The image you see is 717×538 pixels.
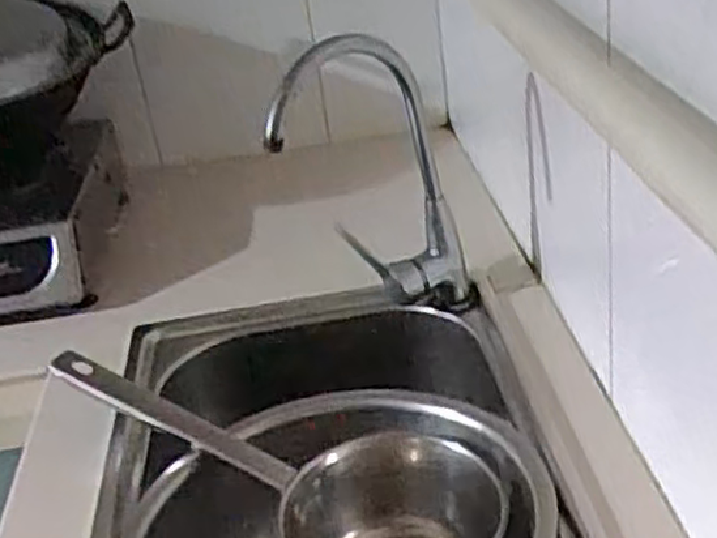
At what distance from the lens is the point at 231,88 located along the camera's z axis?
3.692ft

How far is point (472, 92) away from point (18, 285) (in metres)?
0.618

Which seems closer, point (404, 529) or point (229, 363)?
point (404, 529)

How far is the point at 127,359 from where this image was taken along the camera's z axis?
0.979 metres

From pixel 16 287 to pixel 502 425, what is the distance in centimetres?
52.1

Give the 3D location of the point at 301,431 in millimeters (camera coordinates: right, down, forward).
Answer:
(-51, 147, 849)

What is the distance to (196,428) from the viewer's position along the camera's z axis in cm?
78.9

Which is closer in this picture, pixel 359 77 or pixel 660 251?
pixel 660 251

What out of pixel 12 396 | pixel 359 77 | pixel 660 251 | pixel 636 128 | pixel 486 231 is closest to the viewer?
pixel 636 128

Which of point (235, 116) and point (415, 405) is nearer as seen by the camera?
point (415, 405)

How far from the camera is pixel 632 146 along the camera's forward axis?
547 mm

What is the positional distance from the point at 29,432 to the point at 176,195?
36.4 centimetres

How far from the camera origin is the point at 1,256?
3.211 ft

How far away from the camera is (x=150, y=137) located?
46.67 inches

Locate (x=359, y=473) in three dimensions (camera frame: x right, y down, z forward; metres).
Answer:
(0.001, 0.179, 0.819)

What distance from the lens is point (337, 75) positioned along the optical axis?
4.009 ft

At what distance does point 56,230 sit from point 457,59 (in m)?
0.533

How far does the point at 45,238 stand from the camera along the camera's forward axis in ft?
3.175

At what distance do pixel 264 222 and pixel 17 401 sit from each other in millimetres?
378

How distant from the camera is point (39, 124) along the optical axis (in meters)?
1.035

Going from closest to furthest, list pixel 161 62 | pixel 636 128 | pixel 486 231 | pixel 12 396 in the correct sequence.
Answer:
pixel 636 128
pixel 12 396
pixel 161 62
pixel 486 231

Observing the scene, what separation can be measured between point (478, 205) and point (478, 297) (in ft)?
1.500

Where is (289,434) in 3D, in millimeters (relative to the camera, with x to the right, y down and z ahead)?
(-62, 149, 848)
